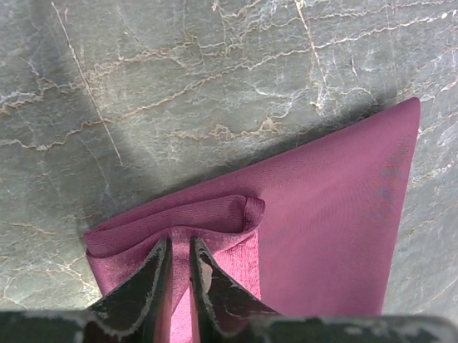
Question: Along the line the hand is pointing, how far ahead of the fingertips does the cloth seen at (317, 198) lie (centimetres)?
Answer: 3.8 centimetres in the pointing direction.

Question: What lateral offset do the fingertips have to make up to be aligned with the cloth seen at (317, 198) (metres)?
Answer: Maybe 0.071 metres right.

